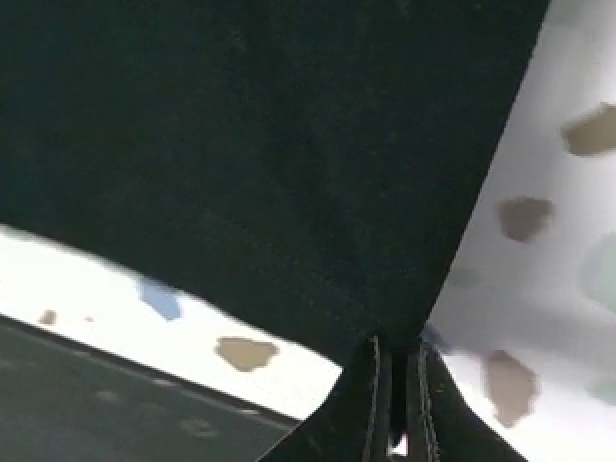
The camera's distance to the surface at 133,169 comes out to 18 centimeters.
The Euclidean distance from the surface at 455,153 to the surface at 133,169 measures 8 centimeters.
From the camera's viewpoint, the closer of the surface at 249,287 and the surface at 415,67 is the surface at 415,67.
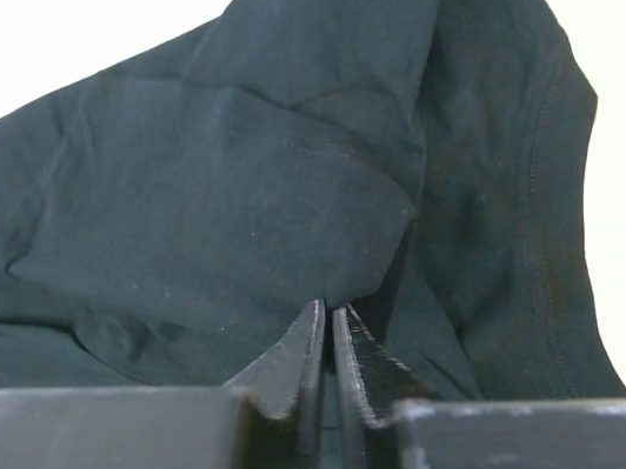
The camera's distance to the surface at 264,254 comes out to 19 centimeters.
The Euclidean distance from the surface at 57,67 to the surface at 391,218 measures 20 centimeters.
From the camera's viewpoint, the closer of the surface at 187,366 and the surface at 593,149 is the surface at 593,149.
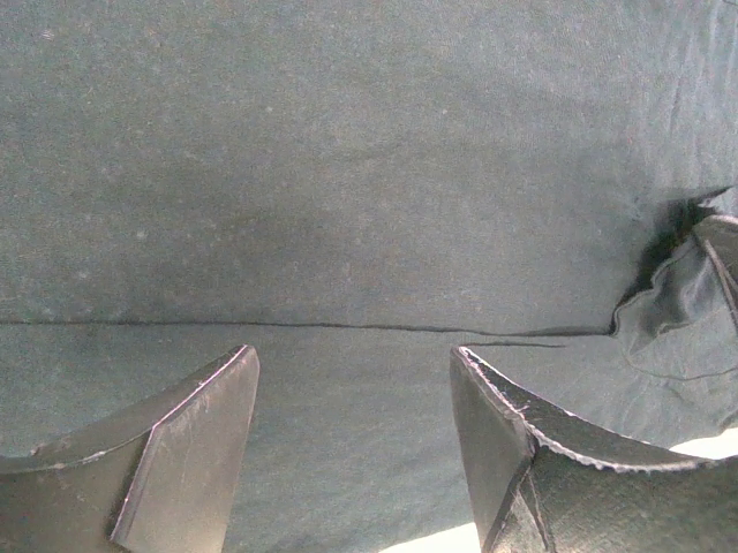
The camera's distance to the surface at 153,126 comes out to 15 centimeters.
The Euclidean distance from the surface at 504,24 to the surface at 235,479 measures 22 centimeters.
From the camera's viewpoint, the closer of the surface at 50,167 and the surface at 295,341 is the surface at 50,167.
